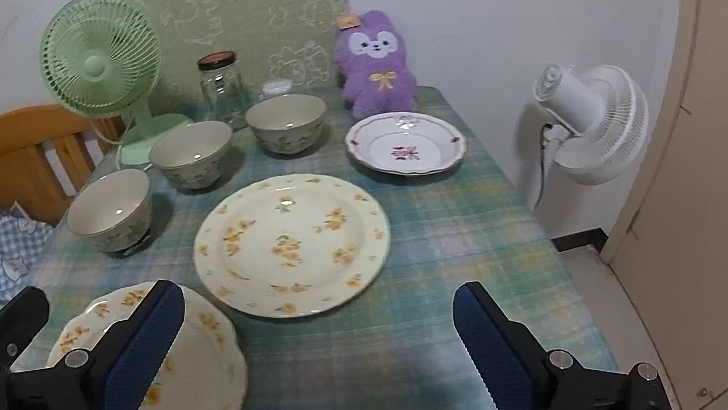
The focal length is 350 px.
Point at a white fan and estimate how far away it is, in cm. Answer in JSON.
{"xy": [593, 122], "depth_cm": 56.7}
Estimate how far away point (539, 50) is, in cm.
68.3
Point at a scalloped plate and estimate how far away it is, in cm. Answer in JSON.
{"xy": [184, 395], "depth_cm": 25.2}
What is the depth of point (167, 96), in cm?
72.9
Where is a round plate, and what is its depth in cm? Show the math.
Location: (292, 241)
Opposite edges: (193, 257), (390, 235)
Apparent span = √((390 − 193)² + (257 − 235)²) = 198 px
Real span ≈ 20.7 cm
Depth = focal length × real span ÷ apparent span = 350 × 20.7 ÷ 198 = 36.6 cm
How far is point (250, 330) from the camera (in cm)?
31.3
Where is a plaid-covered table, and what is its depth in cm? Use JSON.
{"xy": [434, 253], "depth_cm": 36.6}
